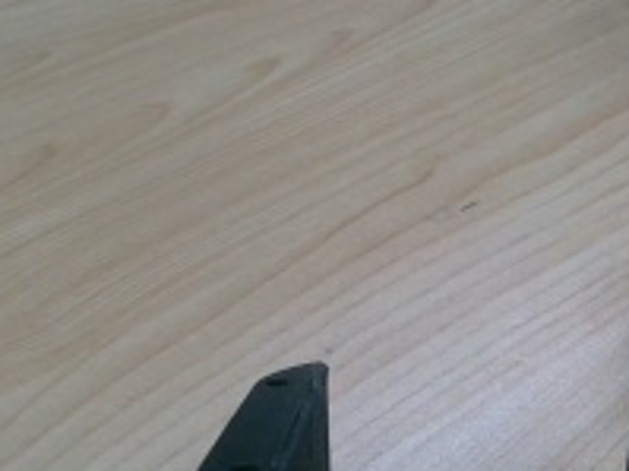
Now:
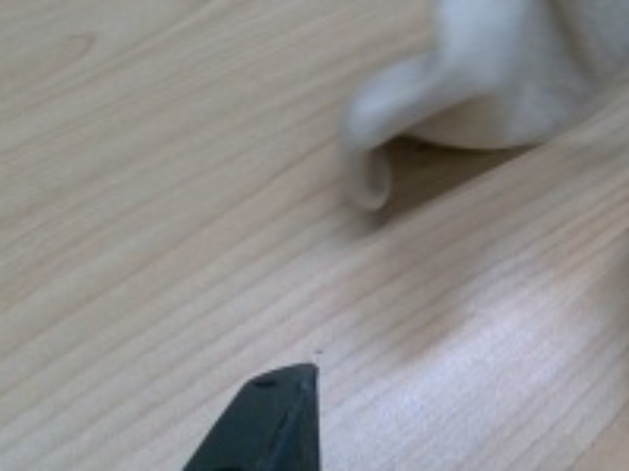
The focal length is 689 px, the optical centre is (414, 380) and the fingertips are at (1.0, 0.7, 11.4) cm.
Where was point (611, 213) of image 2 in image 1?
out of view
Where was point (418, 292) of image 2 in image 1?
[466, 342]
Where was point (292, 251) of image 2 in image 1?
[349, 303]
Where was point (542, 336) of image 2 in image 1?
[581, 384]
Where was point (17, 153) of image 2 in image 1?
[100, 212]
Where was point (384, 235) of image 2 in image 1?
[433, 289]
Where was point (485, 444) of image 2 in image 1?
out of view
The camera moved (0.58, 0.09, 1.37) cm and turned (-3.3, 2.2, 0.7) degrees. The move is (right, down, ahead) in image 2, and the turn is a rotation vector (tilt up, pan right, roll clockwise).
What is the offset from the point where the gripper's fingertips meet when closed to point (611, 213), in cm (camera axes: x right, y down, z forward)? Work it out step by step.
Match in image 1: out of view, so can't triangulate
Depth: about 19.3 cm
Right of the camera = (x - centre x) * depth / focal length = (611 - 414) * 19.3 / 689 = 5.5 cm
Down from the camera = (y - centre y) * depth / focal length = (213 - 380) * 19.3 / 689 = -4.7 cm
From the fingertips = (right, down, depth) - fingertips = (5.5, -4.7, 19.3) - (1.0, 0.7, 11.4) = (4.5, -5.4, 7.9) cm
Between the fingers? no
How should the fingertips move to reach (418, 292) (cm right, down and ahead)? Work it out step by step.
Match in image 1: (466, 342)
Lens distortion: small
Without the rotation = (466, 342) rotated by (3.3, -2.2, -0.7) degrees = (439, 302)
Parallax in x = 439 - 418 = 21 px
Pixels from centre = 439 - 414 = 25 px
Depth = (focal length * move right - pixels from centre * move ahead) / parallax = (689 * 0.58 - 25 * 1.37) / 21 = (399.62 - 34.25) / 21 = 365.37 / 21 = 17.4 cm
Right of the camera = (x - centre x) * depth / focal length = (418 - 414) * 17.4 / 689 = 0.1 cm
Down from the camera = (y - centre y) * depth / focal length = (292 - 380) * 17.4 / 689 = -2.2 cm
From the fingertips = (right, down, depth) - fingertips = (0.1, -2.2, 17.4) - (1.0, 0.7, 11.4) = (-0.9, -2.9, 6.0) cm
Between the fingers? no
